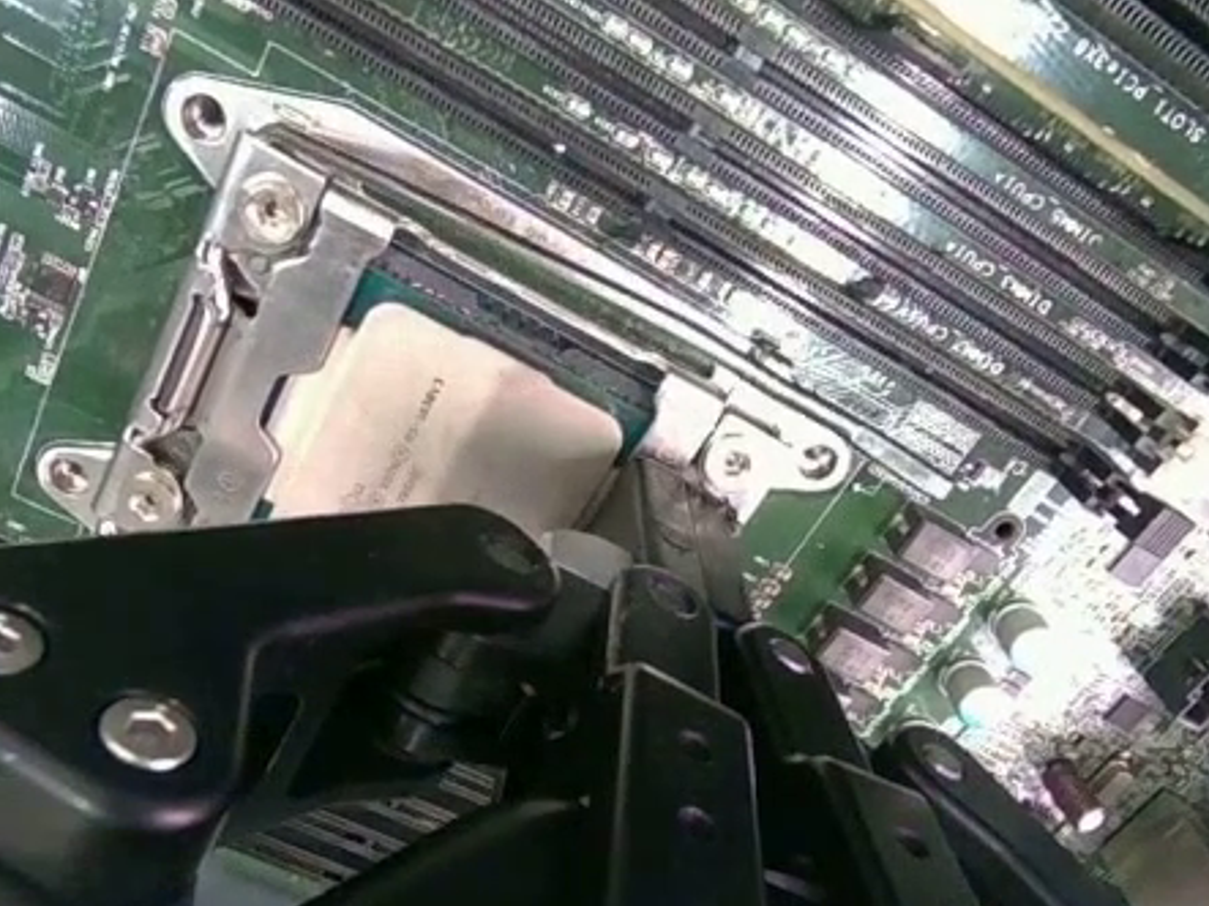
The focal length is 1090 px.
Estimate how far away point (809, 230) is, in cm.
14.2
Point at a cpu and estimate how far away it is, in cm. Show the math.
Location: (429, 432)
Endpoints: (284, 406), (621, 431)
Apparent span = sqrt((621 - 284)^2 + (431 - 406)^2) = 338 px
Physical span ≈ 4.6 cm
Depth = focal length * physical span / apparent span = 1090 * 4.6 / 338 = 14.8 cm
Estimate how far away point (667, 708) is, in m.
0.100
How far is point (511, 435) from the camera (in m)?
0.150
